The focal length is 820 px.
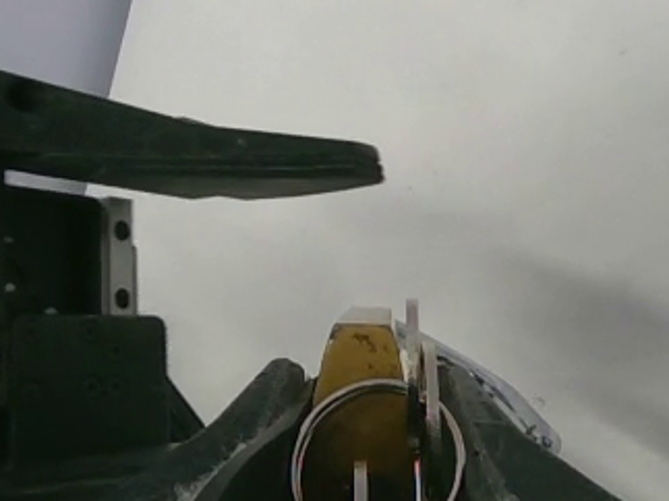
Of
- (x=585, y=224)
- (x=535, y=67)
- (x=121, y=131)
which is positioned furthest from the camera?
(x=535, y=67)

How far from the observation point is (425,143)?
0.374 metres

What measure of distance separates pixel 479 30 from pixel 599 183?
0.333 ft

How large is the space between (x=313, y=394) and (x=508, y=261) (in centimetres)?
21.6

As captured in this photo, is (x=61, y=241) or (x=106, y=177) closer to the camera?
(x=106, y=177)

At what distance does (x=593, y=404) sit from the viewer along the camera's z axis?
280 millimetres

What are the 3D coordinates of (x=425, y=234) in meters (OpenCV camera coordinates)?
(0.041, -0.007, 0.366)

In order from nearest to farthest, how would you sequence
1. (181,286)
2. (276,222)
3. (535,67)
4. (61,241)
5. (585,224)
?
(61,241) → (585,224) → (535,67) → (276,222) → (181,286)

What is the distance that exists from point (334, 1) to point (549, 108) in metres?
0.182

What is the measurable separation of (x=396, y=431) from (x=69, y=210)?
0.492 feet

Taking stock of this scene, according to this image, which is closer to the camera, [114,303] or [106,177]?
[106,177]

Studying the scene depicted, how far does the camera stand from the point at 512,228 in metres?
0.323

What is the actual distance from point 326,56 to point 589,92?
0.625 feet

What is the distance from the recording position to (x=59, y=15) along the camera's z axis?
2.441ft

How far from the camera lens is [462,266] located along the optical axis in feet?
1.125

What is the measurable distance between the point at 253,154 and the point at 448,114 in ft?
0.628

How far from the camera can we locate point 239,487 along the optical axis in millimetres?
83

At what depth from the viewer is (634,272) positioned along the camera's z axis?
0.273m

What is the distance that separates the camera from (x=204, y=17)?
0.598 m

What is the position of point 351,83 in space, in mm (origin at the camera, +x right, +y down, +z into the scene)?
(9, -87, 430)

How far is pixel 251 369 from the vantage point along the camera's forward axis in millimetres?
480

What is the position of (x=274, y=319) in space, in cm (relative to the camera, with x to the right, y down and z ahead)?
(-3.3, 3.9, 46.5)

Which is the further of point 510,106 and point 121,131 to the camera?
point 510,106
